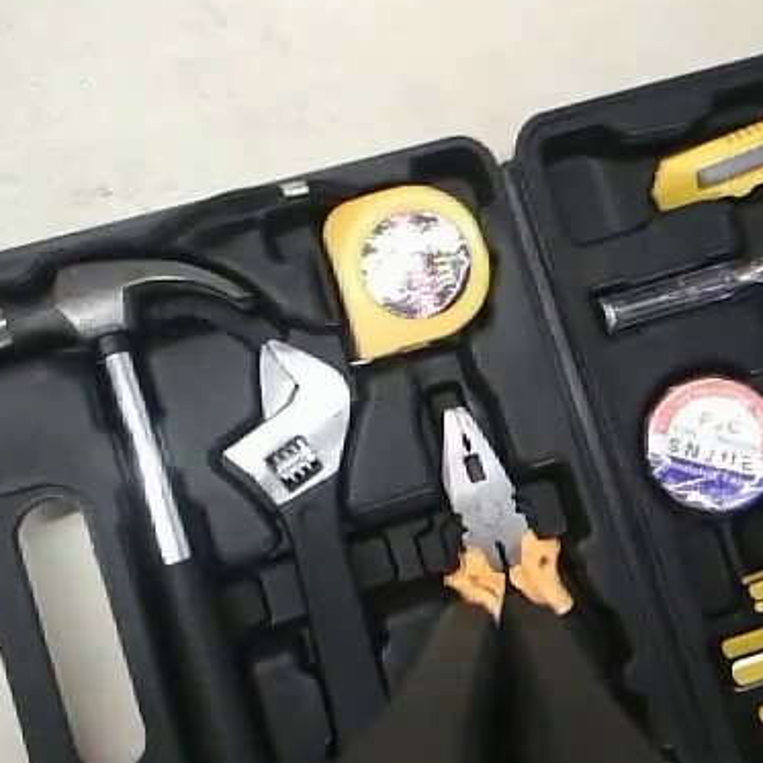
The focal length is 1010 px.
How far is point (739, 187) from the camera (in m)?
0.40
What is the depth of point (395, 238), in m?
0.37
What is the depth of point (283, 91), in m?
0.40
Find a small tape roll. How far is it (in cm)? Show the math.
Location: (714, 442)
Edge pixels: (668, 491), (762, 397)
Size in the image = √((762 − 668)² + (491 − 397)²) = 133 px
Real size ≈ 5.0 cm
Distance from the camera = focal length × real size / size in the image = 1010 × 5.0 / 133 = 38.0 cm
